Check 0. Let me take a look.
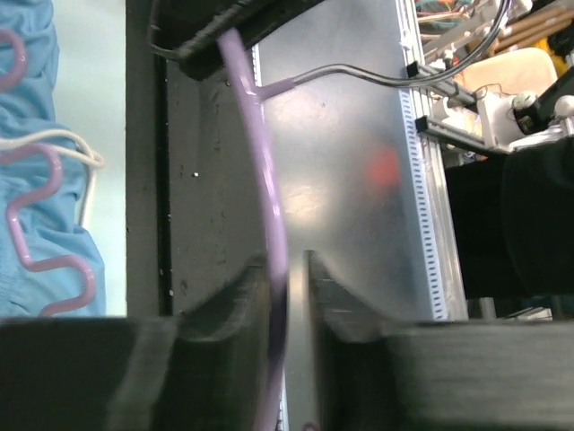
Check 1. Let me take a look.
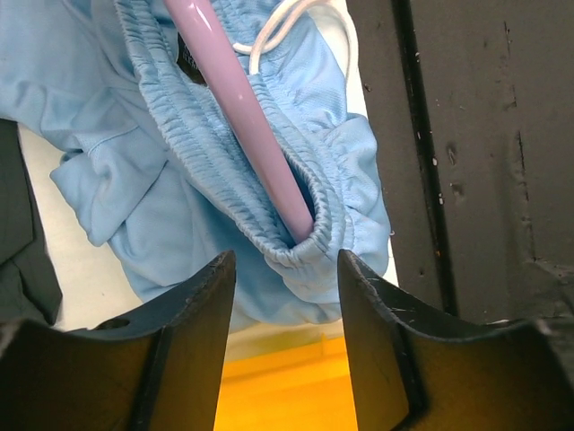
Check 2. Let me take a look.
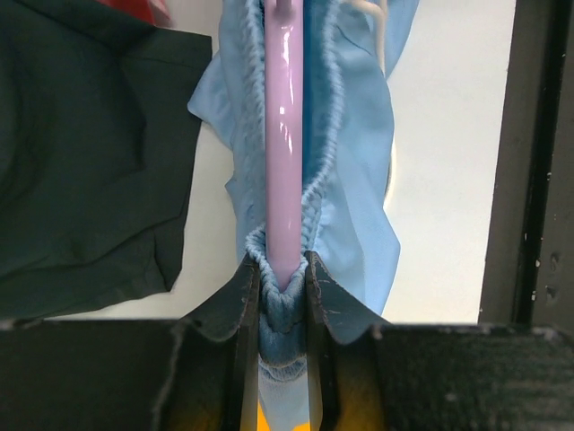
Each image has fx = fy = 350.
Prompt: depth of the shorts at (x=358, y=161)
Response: 26.9cm

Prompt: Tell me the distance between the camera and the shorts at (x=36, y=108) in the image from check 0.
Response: 29.2cm

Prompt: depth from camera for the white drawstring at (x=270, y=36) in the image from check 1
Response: 24.2cm

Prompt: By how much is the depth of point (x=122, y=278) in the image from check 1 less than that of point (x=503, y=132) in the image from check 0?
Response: 56.5cm

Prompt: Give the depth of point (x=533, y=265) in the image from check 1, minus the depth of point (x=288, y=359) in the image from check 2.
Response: 14.7cm

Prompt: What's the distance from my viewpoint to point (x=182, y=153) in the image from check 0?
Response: 38.4cm

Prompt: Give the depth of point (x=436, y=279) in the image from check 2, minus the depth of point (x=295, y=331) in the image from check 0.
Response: -11.3cm

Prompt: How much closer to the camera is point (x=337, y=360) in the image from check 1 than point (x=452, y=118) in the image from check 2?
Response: 8.9cm

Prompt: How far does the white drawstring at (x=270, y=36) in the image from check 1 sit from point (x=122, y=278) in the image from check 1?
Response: 22.7cm

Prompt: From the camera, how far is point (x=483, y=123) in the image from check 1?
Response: 25.2cm

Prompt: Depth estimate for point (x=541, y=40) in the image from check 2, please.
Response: 30.8cm

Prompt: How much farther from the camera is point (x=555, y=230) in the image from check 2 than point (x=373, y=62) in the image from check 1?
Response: 4.0cm

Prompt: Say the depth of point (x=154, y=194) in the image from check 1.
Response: 25.8cm

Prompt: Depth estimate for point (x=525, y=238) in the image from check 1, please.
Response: 25.9cm

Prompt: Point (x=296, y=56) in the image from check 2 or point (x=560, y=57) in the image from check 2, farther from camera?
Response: point (x=560, y=57) in the image from check 2

